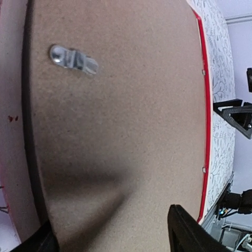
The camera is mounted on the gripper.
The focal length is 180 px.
In the wrist view, how should the gripper be shifted to sit in line with the small metal clip @ (73, 59)?
Answer:
Go 29 mm to the left and 79 mm up.
Is the gripper going to be short of the small metal clip @ (73, 59) even after moving 18 mm in the direction it points?
Answer:
Yep
